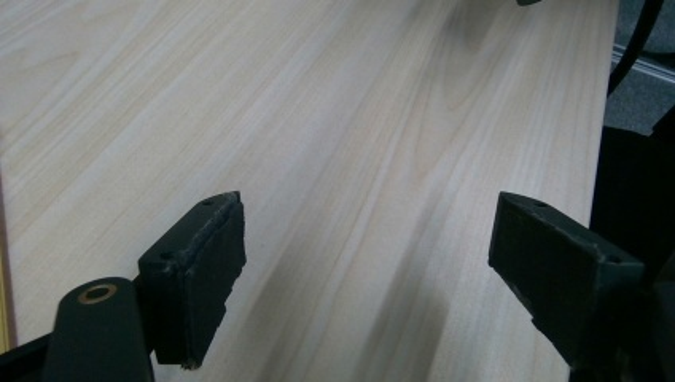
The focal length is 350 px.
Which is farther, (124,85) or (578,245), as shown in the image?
(124,85)

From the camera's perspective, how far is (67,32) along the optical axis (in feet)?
0.55

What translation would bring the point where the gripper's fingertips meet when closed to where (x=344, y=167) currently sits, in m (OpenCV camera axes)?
(-0.007, -0.017, 0.029)

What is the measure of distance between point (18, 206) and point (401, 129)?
0.15m

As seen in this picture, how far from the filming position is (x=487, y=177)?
0.14 meters

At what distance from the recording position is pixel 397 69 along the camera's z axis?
0.17m

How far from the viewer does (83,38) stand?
0.17 m

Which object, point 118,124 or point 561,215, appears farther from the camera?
point 118,124

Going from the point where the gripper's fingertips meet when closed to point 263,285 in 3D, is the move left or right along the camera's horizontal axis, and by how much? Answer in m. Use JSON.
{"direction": "left", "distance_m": 0.035}

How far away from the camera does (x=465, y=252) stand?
129 millimetres

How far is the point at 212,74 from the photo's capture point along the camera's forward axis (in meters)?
0.16

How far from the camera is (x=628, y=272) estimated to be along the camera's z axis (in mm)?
62

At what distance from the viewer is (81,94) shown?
0.15 m

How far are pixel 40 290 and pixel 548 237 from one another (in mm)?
153

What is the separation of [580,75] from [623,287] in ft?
0.50

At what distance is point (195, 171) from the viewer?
0.451 feet

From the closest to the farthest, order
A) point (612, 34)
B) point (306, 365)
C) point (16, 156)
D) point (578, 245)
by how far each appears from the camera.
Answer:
point (578, 245), point (306, 365), point (16, 156), point (612, 34)

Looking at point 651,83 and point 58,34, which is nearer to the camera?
point 58,34

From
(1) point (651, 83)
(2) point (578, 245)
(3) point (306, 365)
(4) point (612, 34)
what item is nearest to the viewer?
(2) point (578, 245)

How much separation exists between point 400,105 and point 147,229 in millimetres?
116

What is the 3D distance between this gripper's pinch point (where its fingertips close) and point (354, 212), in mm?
20

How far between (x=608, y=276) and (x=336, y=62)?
140 mm

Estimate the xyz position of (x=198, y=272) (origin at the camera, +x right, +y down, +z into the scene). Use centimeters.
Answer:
(-2.7, 1.6, 6.8)

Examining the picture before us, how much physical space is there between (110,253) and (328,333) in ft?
0.27

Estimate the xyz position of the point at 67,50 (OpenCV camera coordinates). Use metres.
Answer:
(-0.127, -0.067, 0.161)

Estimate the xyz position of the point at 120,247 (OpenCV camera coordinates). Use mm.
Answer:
(-78, 20, 123)

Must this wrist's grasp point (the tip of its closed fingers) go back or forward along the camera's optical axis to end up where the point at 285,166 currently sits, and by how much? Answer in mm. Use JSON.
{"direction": "forward", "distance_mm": 27}
